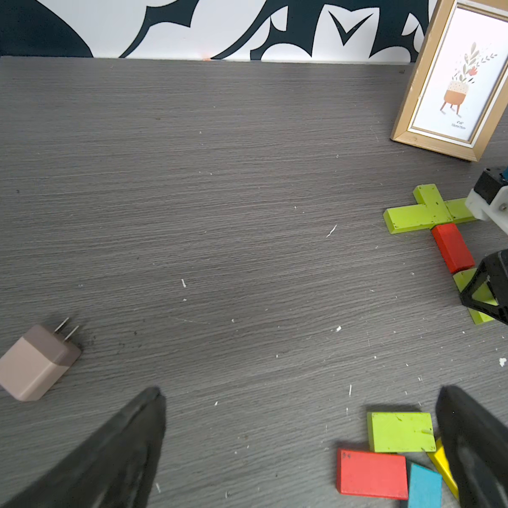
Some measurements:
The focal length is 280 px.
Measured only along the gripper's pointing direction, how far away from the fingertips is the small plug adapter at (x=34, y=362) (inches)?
4.3
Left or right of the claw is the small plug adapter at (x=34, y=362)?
left
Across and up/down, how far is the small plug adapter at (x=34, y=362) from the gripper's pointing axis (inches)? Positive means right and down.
-8.7, 4.1
